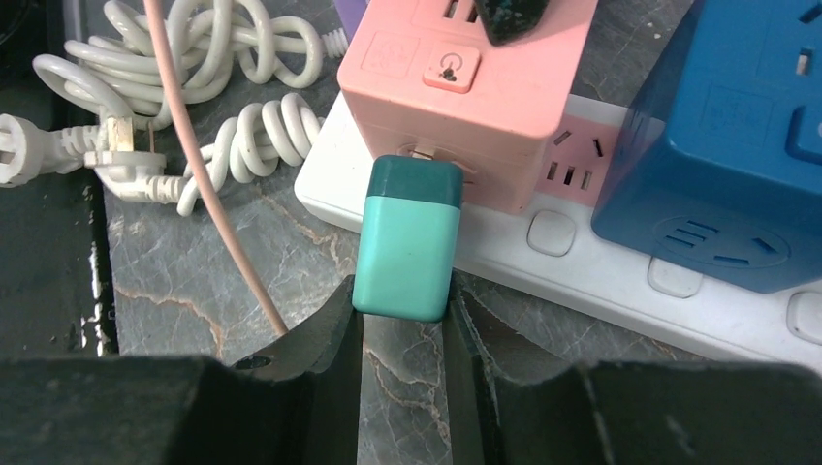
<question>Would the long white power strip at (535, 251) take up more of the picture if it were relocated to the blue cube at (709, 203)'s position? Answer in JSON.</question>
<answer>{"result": "yes"}</answer>
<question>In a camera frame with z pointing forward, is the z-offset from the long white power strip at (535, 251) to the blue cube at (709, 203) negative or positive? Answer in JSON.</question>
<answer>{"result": "negative"}</answer>
